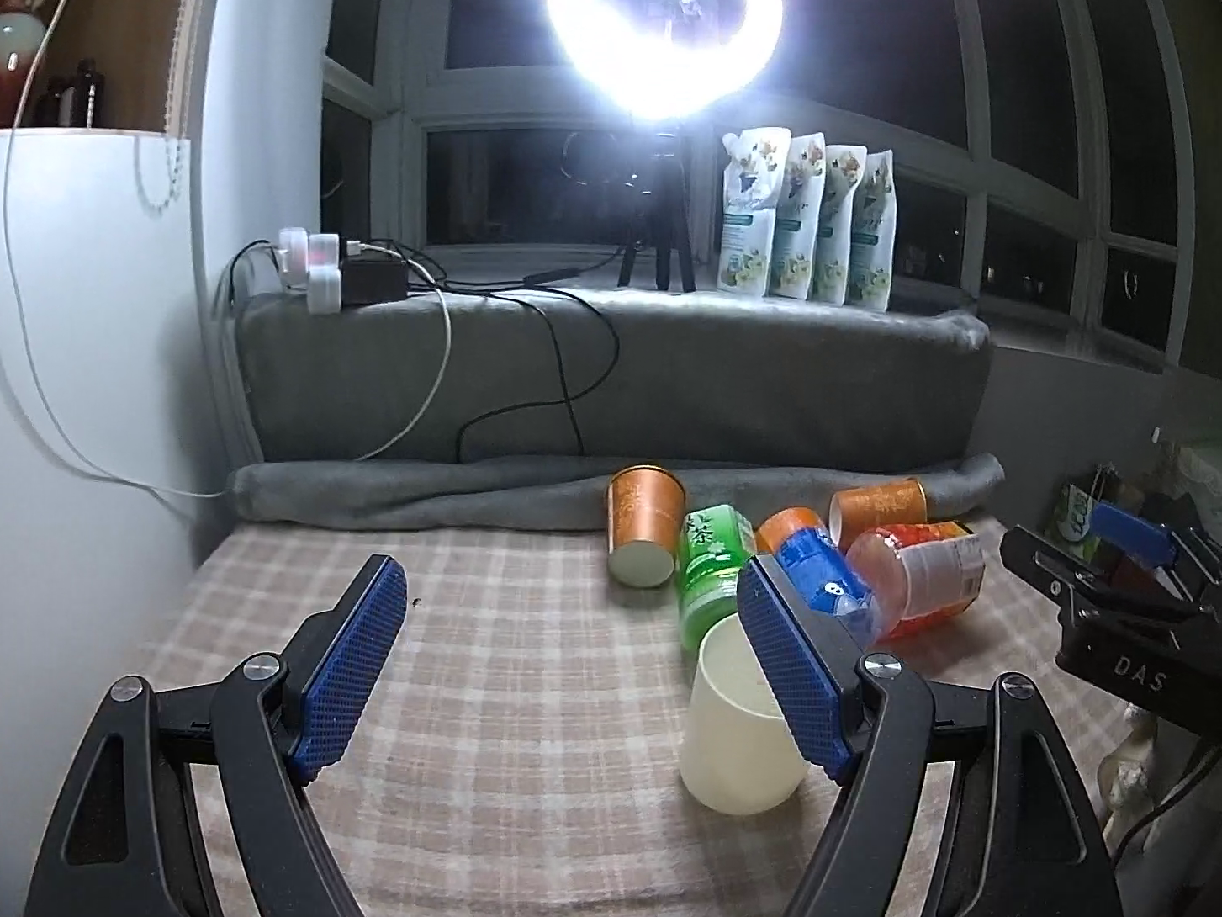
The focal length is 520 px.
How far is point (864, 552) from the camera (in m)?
0.33
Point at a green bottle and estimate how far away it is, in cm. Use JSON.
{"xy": [715, 545], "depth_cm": 35.4}
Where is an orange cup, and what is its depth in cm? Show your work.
Pixel: (645, 500)
Edges: (608, 526), (679, 526)
Size in the image = 679 − 608 = 71 px
Physical size ≈ 5.6 cm
Depth = focal length × physical size / size in the image = 520 × 5.6 / 71 = 41.0 cm
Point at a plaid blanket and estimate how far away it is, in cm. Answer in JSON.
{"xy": [505, 807], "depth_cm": 21.6}
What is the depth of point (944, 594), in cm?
28.6
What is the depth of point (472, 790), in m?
0.23
